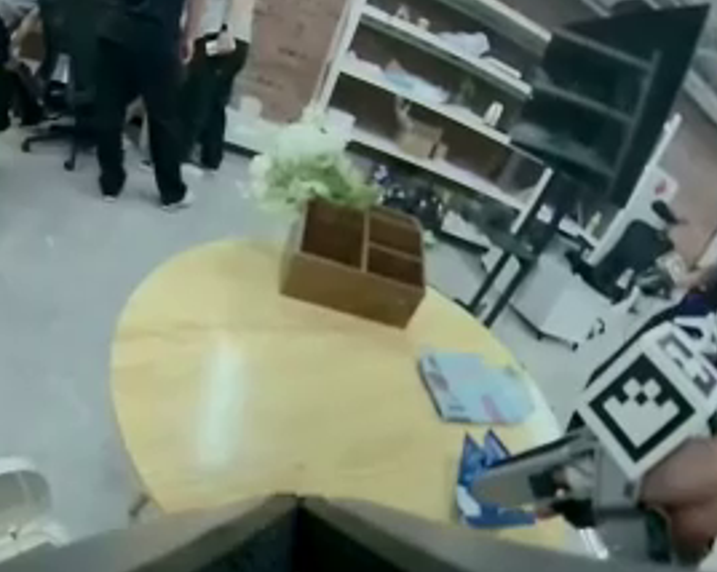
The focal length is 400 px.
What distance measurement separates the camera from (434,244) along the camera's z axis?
11.296ft

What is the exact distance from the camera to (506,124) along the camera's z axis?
3.375 meters

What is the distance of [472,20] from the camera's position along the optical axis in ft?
10.200

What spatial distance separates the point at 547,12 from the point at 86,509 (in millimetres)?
4633

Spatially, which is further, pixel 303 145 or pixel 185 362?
pixel 303 145

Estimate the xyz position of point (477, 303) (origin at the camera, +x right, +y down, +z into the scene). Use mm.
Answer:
(704, 100, 2382)

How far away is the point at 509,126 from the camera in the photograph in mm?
3379

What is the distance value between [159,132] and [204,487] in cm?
199.3

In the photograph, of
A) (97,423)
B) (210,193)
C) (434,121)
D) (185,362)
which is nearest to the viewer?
(185,362)

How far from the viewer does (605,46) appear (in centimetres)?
151.1

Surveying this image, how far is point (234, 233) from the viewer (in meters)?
2.144

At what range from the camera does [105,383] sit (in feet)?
3.430

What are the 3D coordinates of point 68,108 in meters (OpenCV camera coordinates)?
(-1.645, -1.064, 1.861)

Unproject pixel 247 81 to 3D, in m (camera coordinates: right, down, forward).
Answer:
(-0.890, -1.740, 3.104)

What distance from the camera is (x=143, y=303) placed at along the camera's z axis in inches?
16.45

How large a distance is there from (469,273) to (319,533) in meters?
3.270

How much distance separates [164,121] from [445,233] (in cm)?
258.1

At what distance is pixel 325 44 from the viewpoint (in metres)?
3.079

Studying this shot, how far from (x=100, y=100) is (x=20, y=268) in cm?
99.1

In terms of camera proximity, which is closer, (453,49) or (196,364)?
(196,364)

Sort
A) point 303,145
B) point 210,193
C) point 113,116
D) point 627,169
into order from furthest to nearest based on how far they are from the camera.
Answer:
1. point 210,193
2. point 113,116
3. point 627,169
4. point 303,145

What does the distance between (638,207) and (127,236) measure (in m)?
4.412

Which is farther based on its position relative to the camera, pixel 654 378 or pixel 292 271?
pixel 292 271
